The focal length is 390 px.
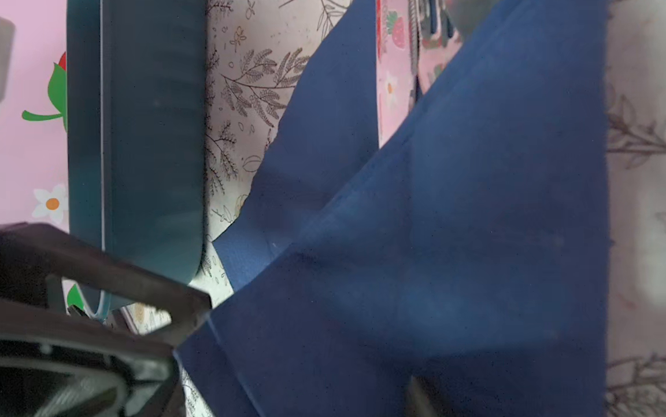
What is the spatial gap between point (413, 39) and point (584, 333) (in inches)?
3.47

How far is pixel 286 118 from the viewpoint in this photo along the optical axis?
0.165 m

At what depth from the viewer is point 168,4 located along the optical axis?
0.215 m

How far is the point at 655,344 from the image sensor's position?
0.090 metres

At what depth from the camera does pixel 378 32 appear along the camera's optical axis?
0.136 metres

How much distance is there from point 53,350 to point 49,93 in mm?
606

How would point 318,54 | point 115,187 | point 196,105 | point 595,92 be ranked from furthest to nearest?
point 196,105, point 115,187, point 318,54, point 595,92

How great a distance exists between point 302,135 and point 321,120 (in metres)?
0.012

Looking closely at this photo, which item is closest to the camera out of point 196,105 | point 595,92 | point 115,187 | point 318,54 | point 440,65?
point 595,92

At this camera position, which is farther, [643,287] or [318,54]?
[318,54]

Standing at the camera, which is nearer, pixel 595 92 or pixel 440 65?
pixel 595 92

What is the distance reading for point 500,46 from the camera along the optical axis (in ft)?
0.319

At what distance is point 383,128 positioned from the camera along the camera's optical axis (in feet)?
0.450

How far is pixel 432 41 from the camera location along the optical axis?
12.0cm

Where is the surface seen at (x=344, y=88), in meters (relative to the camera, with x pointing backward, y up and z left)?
(-0.144, 0.042, -0.004)

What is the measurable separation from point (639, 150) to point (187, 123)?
0.710ft

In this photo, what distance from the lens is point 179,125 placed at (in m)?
0.229

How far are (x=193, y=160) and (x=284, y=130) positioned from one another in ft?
0.325

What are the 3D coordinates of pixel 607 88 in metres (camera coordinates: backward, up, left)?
(-0.092, 0.025, -0.061)

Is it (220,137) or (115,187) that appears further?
(220,137)

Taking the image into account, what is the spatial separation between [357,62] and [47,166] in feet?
2.039

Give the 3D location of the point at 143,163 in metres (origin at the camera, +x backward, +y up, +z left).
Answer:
(-0.213, 0.024, 0.109)

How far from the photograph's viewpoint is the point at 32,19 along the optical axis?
1.650 ft
